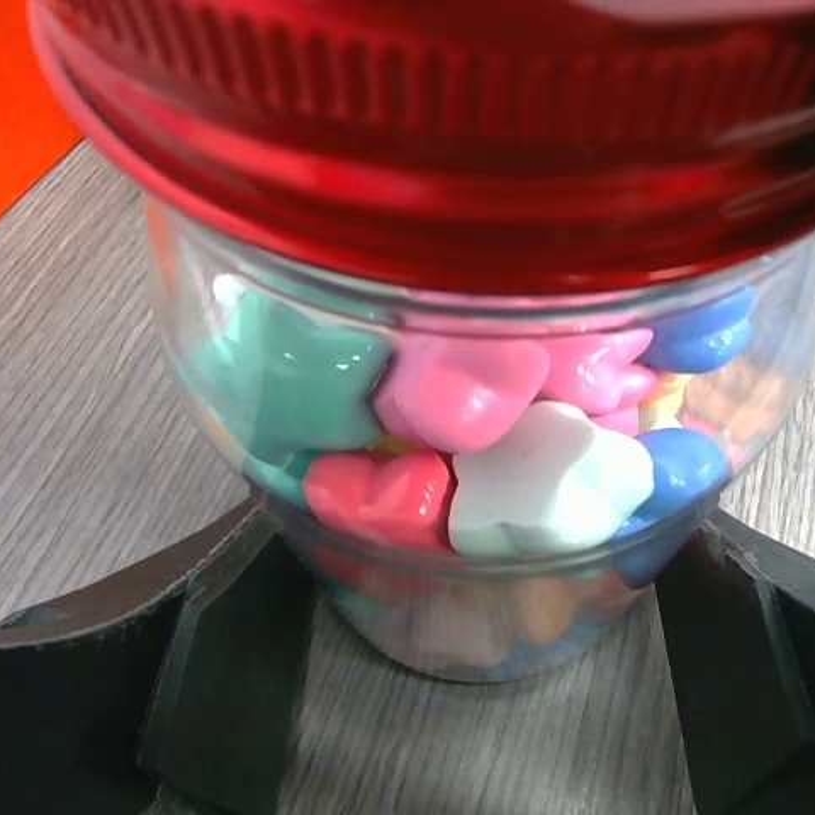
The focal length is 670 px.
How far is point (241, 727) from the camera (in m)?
0.097
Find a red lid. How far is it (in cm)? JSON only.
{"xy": [457, 145], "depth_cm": 4.7}
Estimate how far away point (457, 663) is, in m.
0.117
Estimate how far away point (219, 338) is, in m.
0.075
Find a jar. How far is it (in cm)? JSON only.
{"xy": [488, 467], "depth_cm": 7.2}
